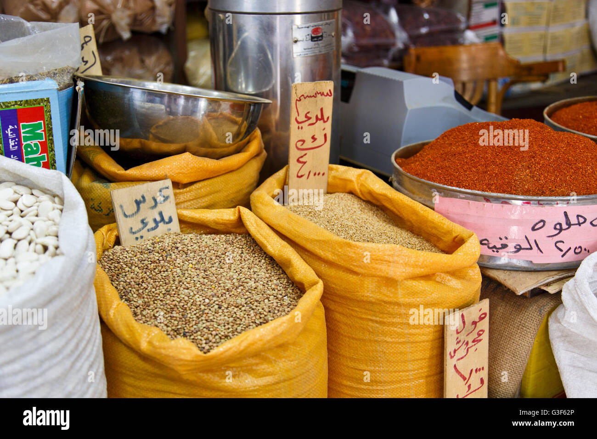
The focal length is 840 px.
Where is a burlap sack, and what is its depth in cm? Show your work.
Position in the image: (236, 357)
Edges: (102, 336), (324, 329)
Span in pixels = √((324 − 102)² + (336 − 329)²) = 222 px
True span ≈ 38.4 cm
Depth = focal length × true span ÷ span in pixels = 840 × 38.4 ÷ 222 = 145.3 cm
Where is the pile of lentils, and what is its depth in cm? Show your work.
Position in the image: (201, 285)
Edges: (104, 270), (301, 295)
Span in pixels = √((301 − 104)² + (295 − 270)²) = 199 px
True span ≈ 37.0 cm
Depth = focal length × true span ÷ span in pixels = 840 × 37.0 ÷ 199 = 156.2 cm
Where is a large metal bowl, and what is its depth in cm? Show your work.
Position in the image: (166, 115)
Edges: (85, 109), (256, 123)
Span in pixels = √((256 − 85)² + (123 − 109)²) = 172 px
True span ≈ 34.6 cm
Depth = focal length × true span ÷ span in pixels = 840 × 34.6 ÷ 172 = 169.0 cm
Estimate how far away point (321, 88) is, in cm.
176.6
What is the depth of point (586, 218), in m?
1.640
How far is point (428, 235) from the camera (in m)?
1.706
